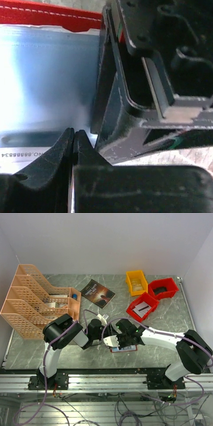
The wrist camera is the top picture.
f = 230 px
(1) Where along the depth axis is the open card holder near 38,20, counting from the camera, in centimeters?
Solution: about 11.1 centimeters
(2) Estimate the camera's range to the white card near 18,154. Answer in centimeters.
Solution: about 14.0 centimeters
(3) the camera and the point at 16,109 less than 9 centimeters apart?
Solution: no
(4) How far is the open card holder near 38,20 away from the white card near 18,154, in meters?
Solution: about 0.081 meters
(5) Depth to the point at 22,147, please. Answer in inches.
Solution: about 5.5 inches
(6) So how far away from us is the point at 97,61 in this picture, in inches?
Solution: about 5.2 inches
